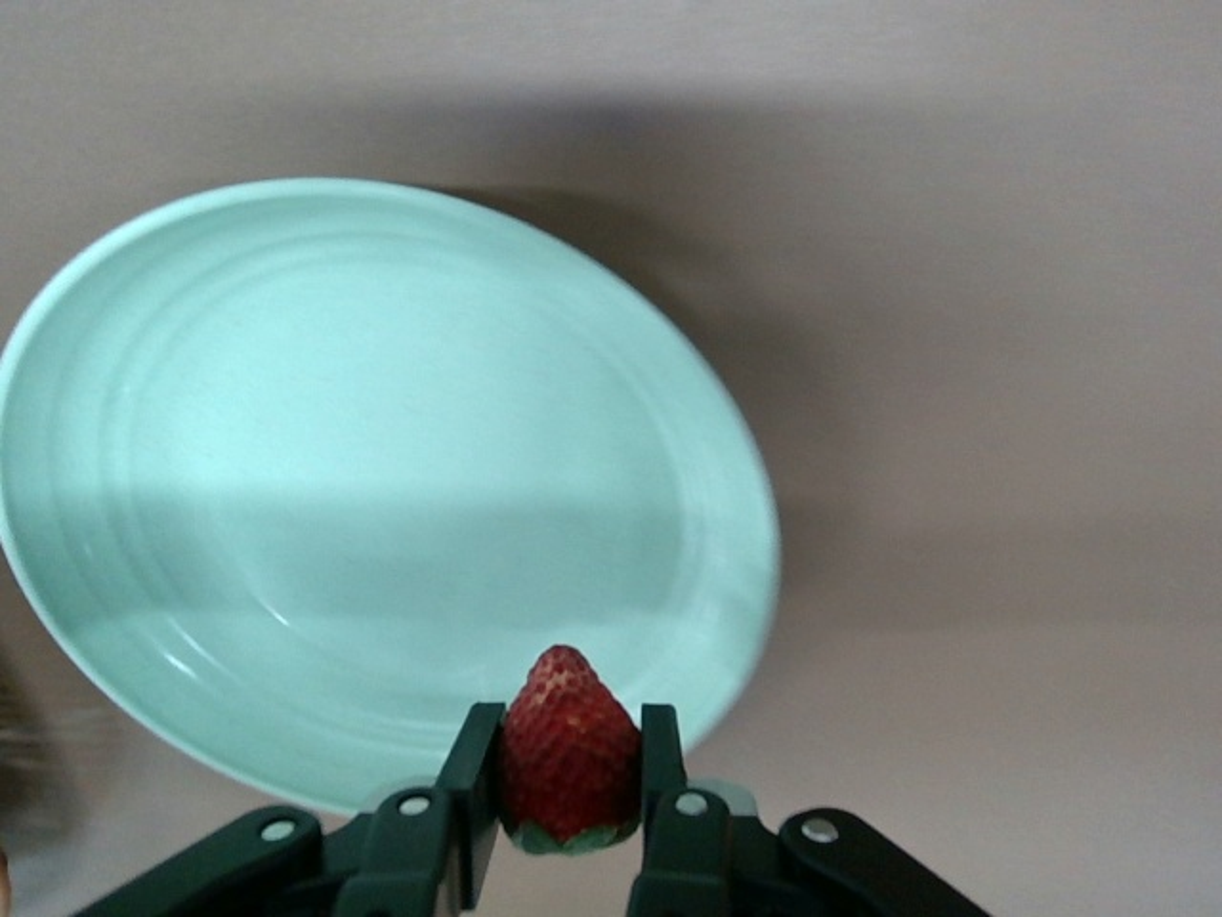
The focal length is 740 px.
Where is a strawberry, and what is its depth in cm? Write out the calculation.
Location: (568, 742)
Endpoints: (569, 646), (569, 853)
Span in pixels = 853 - 646 = 207 px
Actual span ≈ 3.8 cm
Depth = focal length * actual span / span in pixels = 740 * 3.8 / 207 = 13.6 cm
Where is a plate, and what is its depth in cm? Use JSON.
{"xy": [365, 480], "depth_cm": 20.6}
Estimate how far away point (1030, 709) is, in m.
0.25
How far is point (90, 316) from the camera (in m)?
0.17
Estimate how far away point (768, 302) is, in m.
0.18
